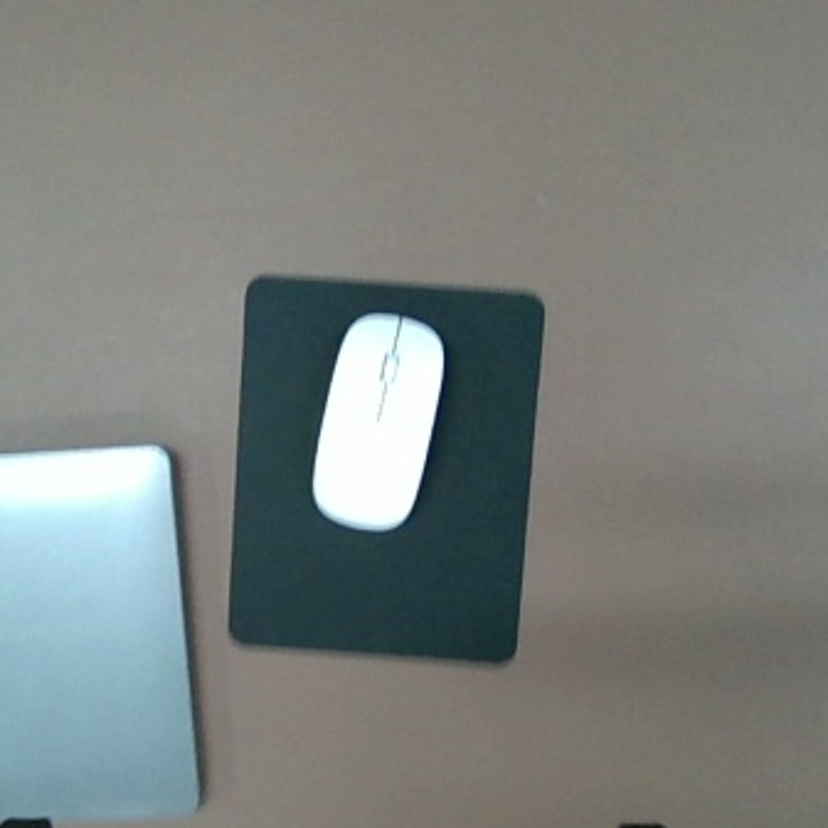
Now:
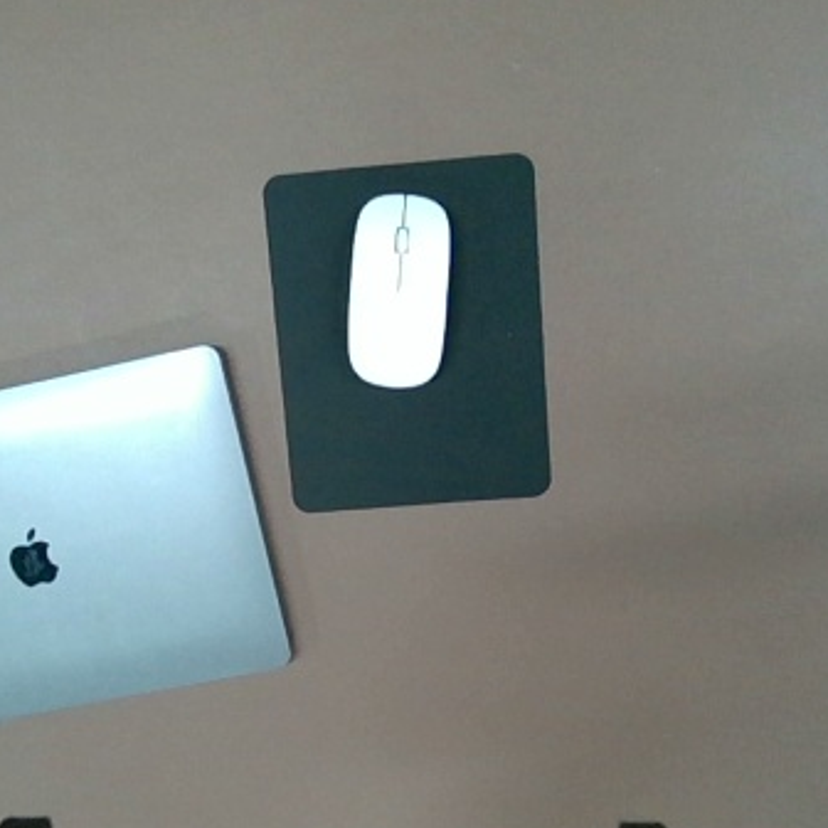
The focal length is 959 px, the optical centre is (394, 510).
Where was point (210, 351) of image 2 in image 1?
[161, 453]
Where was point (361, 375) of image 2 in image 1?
[323, 507]
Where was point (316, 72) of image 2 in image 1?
[323, 173]
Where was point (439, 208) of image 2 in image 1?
[436, 339]
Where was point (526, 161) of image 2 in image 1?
[537, 303]
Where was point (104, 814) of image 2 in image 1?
out of view
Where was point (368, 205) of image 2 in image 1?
[358, 324]
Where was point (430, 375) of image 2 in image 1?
[400, 519]
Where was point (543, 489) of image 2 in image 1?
[506, 657]
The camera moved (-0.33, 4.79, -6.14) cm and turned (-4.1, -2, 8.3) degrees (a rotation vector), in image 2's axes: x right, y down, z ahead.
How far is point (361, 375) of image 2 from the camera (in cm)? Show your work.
In image 1: (323, 507)
Lens distortion: small
Without the rotation = (323, 507) rotated by (4.1, 2, -8.3) degrees = (352, 446)
Disparity in y = 446 - 375 = 71 px
Pixels from centre = 446 - 510 = -64 px
Depth = (focal length × move down - pixels from centre × move ahead) / disparity = (959 × 4.79 - (-64) × (-6.14)) / 71 = (4593.61 - 392.96) / 71 = 4200.65 / 71 = 59.2 cm
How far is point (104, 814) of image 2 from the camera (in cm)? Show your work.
In image 1: out of view, so can't triangulate
Estimated depth ≈ 65.8 cm
